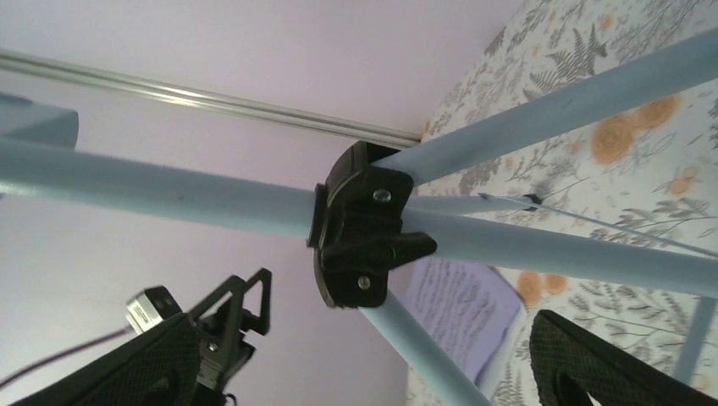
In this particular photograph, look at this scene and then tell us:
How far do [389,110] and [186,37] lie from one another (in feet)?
1.340

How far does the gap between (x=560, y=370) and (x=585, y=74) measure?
1.245 ft

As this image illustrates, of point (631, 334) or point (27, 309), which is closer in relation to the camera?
point (631, 334)

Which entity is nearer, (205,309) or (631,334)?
(631,334)

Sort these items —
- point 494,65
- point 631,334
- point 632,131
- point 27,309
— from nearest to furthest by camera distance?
1. point 631,334
2. point 632,131
3. point 494,65
4. point 27,309

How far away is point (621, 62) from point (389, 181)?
328 millimetres

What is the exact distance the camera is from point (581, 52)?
376mm

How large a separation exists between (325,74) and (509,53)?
329mm

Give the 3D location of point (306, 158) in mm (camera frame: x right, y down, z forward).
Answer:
(-120, -107, 814)

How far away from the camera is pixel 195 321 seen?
33.5 cm

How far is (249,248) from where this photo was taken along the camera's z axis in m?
0.734

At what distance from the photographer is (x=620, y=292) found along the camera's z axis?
0.291 m

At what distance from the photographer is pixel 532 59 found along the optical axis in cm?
45.7

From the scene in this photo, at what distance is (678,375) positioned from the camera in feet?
0.793

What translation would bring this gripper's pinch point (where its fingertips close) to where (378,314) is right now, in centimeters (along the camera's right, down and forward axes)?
(0.5, 0.6, 3.8)

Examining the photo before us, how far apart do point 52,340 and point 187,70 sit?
54.1cm

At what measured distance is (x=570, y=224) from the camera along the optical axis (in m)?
0.354

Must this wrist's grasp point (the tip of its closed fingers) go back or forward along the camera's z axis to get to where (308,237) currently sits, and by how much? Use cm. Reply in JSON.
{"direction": "forward", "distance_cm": 3.7}

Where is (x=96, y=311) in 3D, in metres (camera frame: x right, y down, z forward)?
(-0.471, 0.188, 0.643)

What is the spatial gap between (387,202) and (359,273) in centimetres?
2.7

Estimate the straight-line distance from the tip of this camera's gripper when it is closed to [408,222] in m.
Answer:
0.056

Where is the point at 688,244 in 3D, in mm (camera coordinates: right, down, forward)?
(225, 27, 247)

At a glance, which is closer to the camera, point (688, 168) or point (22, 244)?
point (688, 168)

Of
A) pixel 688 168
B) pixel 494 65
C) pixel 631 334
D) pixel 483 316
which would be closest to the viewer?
pixel 688 168

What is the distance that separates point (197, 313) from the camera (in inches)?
13.12

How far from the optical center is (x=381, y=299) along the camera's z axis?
131mm

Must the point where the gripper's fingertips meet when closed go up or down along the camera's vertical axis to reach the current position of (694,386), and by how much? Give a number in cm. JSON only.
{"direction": "down", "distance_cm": 8.2}
